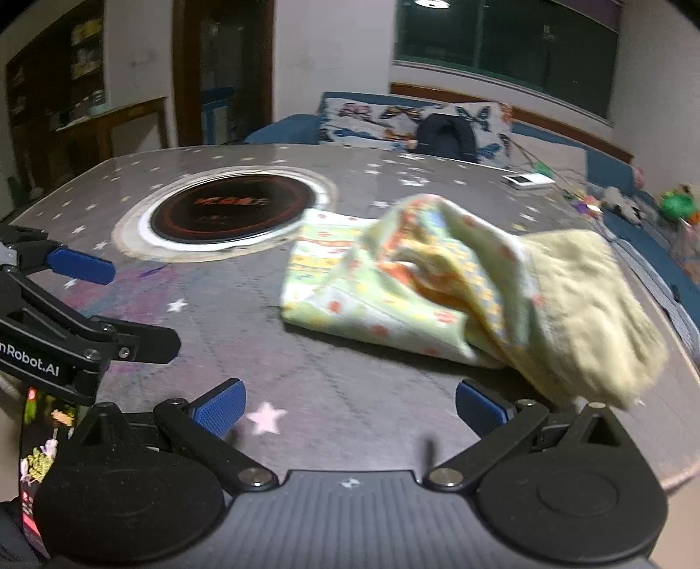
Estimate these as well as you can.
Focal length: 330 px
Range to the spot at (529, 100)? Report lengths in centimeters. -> About 193.9 cm
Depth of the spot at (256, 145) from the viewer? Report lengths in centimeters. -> About 66.2 cm
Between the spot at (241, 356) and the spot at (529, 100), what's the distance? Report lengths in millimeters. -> About 2827 mm
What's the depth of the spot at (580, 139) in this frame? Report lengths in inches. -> About 70.2 in
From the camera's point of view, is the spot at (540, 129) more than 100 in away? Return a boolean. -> False
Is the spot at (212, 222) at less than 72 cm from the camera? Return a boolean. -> True
